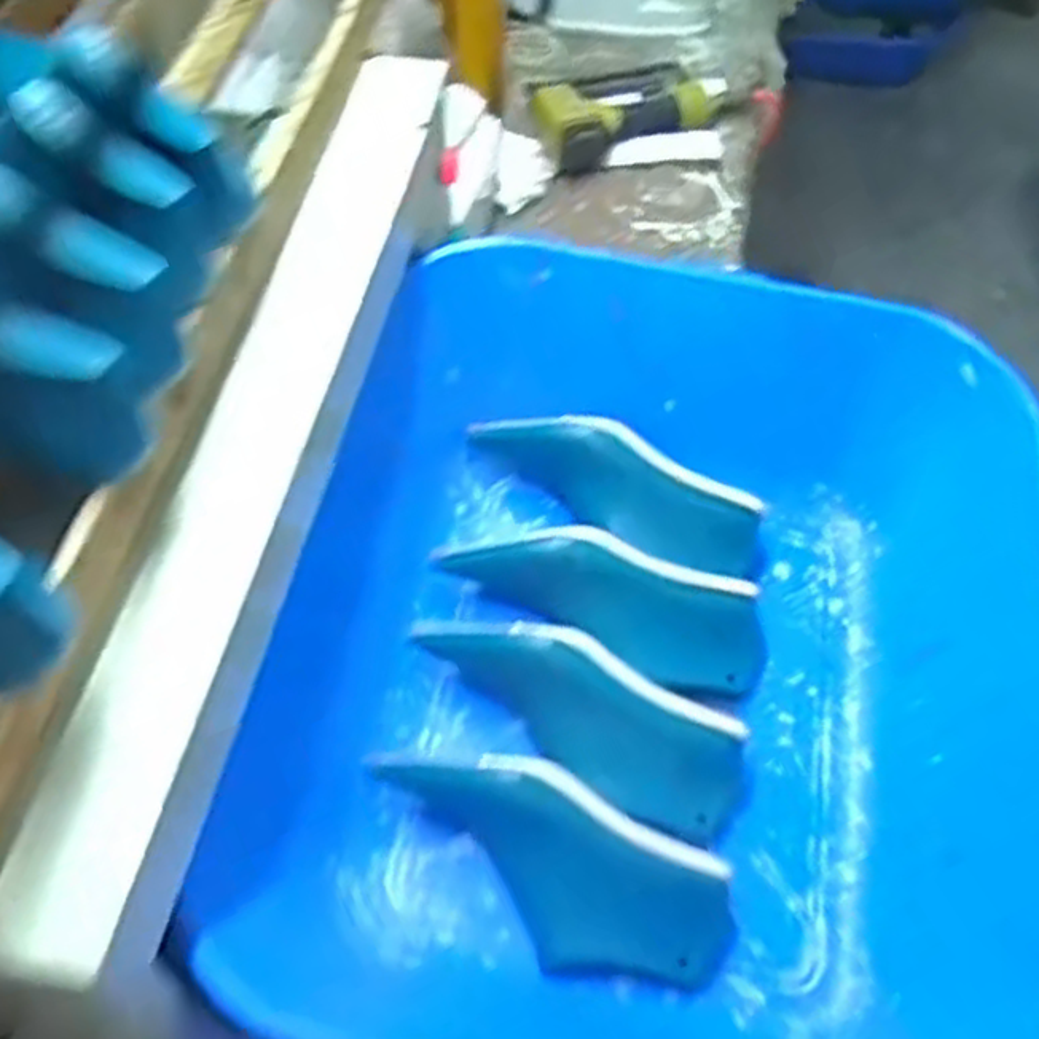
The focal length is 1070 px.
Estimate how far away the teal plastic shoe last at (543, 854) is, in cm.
71.0
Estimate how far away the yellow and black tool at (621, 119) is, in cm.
120.1
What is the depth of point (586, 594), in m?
0.799
